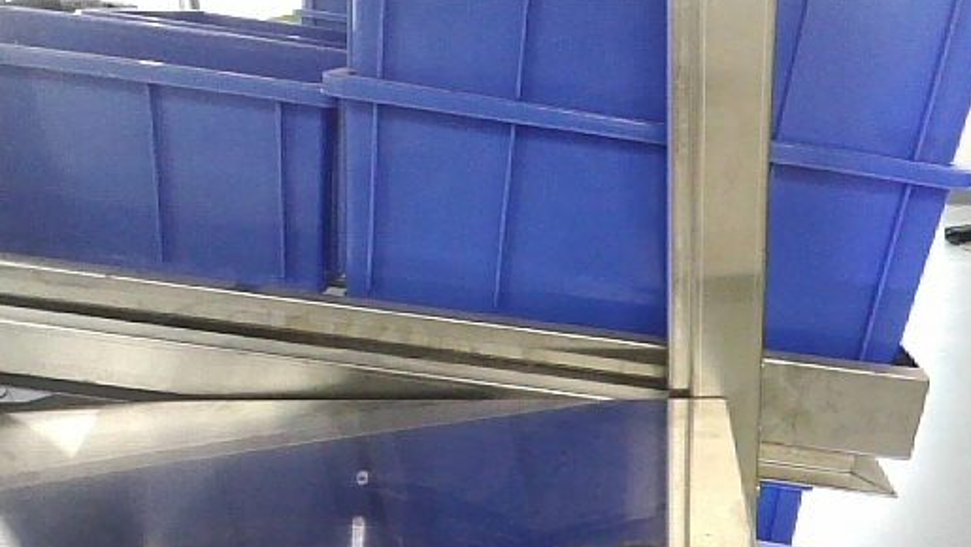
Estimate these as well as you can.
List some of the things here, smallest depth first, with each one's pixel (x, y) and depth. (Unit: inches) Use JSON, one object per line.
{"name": "metal shelf", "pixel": [117, 331], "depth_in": 25.8}
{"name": "blue plastic bin", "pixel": [131, 144], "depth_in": 28.6}

